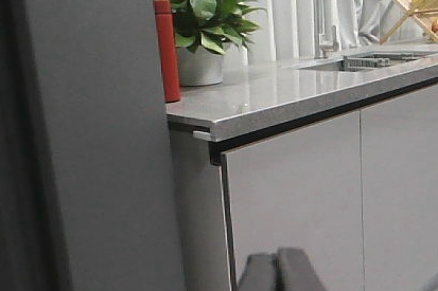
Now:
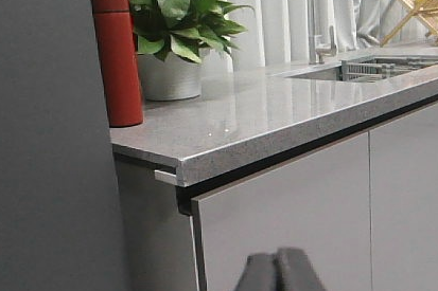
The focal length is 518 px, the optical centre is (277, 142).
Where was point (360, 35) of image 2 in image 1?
[361, 34]
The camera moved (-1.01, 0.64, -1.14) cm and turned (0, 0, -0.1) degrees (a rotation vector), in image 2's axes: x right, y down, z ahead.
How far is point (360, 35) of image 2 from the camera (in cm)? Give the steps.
In image 1: (361, 34)
Lens distortion: small
With the camera's turn undone = (361, 34) rotated by (0, 0, 0.1) degrees = (361, 34)
Parallax in x = 361 − 360 = 1 px, too small to triangulate
Depth ≈ 225.0 cm
